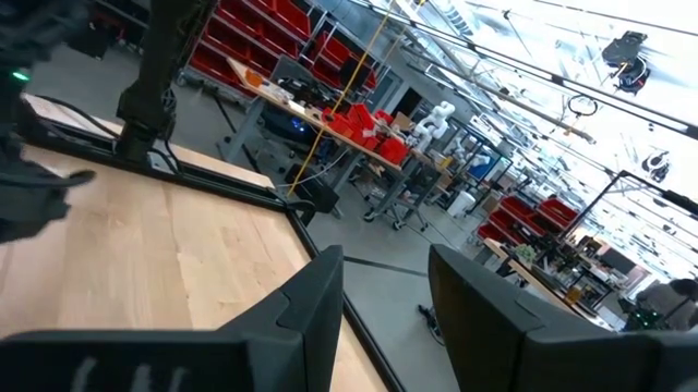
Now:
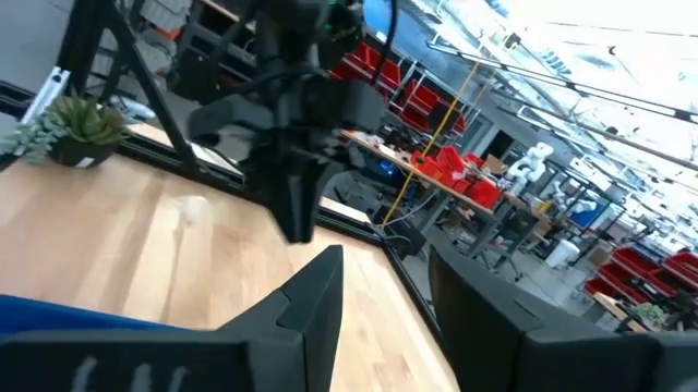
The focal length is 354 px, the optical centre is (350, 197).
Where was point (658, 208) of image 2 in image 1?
[536, 161]
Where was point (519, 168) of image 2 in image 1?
[425, 125]
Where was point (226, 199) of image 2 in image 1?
[89, 169]
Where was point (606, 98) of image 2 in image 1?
[500, 61]
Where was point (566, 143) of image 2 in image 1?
[467, 101]
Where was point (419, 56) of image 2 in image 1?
[330, 5]
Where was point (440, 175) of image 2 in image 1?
[350, 133]
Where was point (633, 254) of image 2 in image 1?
[516, 201]
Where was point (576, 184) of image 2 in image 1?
[474, 140]
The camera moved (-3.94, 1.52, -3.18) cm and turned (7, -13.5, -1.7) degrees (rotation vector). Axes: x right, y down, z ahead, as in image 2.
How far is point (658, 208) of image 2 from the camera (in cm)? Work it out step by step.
In image 1: (536, 161)
Lens distortion: small
With the camera's turn undone = (536, 161) rotated by (-7, 13.5, 1.7) degrees = (659, 210)
Parallax in y = 210 - 208 = 2 px, too small to triangulate
Estimated depth ≈ 467.1 cm
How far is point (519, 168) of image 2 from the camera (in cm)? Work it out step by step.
In image 1: (425, 125)
Lens distortion: small
With the camera's turn undone = (425, 125) rotated by (-7, 13.5, 1.7) degrees = (518, 169)
Parallax in x = 518 - 519 = -1 px, too small to triangulate
Estimated depth ≈ 343.9 cm
